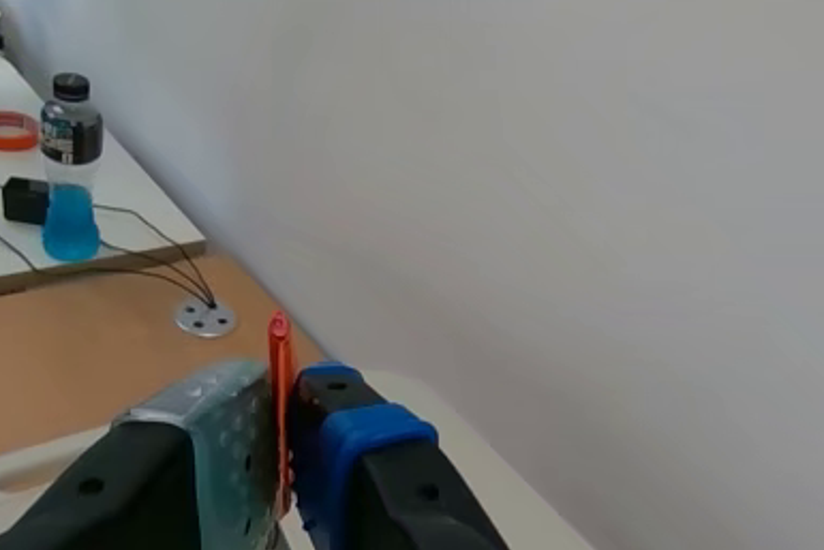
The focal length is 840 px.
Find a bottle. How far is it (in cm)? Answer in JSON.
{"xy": [69, 123], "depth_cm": 92.3}
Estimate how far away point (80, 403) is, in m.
0.868
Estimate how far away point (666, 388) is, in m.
0.652
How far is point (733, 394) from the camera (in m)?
0.609
